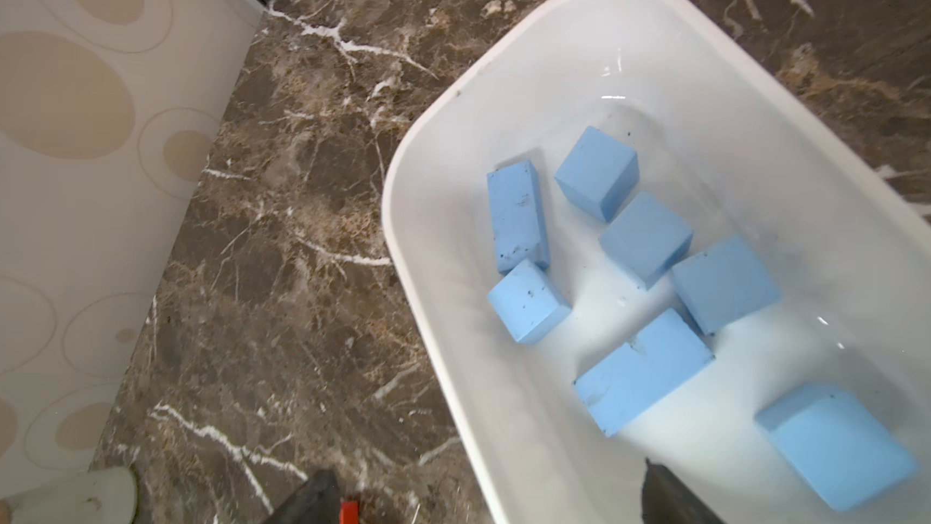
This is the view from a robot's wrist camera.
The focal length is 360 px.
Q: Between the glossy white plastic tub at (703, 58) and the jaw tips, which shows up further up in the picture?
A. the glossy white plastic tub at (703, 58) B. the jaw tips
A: A
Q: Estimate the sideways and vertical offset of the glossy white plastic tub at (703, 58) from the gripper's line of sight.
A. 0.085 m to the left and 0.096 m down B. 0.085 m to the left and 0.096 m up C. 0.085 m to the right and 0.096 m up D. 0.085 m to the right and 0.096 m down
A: C
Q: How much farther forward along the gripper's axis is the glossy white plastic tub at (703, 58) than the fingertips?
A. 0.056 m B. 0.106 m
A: B
